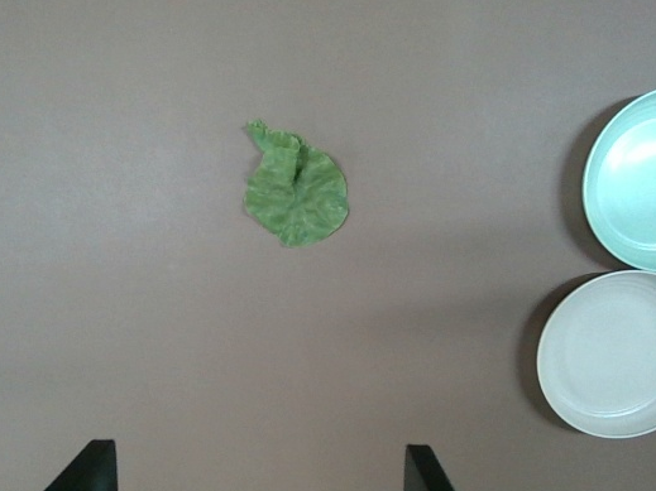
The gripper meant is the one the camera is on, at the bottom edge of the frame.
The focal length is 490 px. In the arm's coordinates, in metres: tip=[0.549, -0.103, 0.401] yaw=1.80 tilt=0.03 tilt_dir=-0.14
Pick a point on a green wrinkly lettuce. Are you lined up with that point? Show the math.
Green wrinkly lettuce: pixel (295, 198)
Where the gripper would land: (288, 294)
Gap right in the image ≈ 0.010 m
Gap up in the image ≈ 0.109 m
Image right, in the arm's axes = (cos(yaw), sin(yaw)) = (cos(1.80), sin(1.80)) = (-0.227, 0.974)
Image up, in the arm's axes = (-sin(yaw), cos(yaw)) = (-0.974, -0.227)
Move = gap right × image right + gap up × image up = 0.010 × (-0.227, 0.974) + 0.109 × (-0.974, -0.227) = (-0.108, -0.015) m
Target = tip + move = (0.549, -0.103) + (-0.108, -0.015) = (0.441, -0.118) m
Length of the move = √((-0.108)² + (-0.015)²) = 0.109 m
Lined up (within 0.02 m)? 0.109 ≥ 0.02, so no
